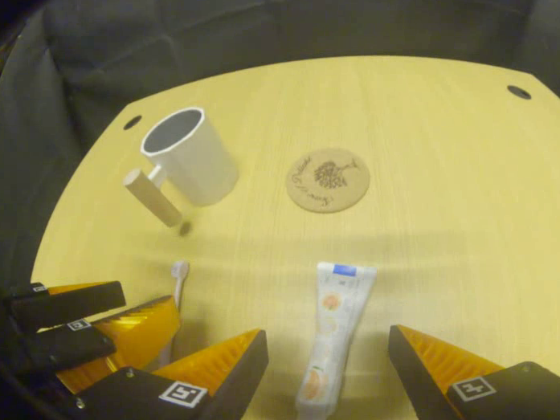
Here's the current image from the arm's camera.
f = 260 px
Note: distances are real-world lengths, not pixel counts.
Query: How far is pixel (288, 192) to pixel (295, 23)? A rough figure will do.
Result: 531 mm
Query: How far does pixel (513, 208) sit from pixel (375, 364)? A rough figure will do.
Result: 225 mm
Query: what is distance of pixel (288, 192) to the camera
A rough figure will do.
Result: 271 mm
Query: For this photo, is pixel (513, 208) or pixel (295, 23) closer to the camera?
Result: pixel (513, 208)
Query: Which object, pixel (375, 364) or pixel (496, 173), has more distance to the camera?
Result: pixel (496, 173)
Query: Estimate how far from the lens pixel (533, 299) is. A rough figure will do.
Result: 132 mm
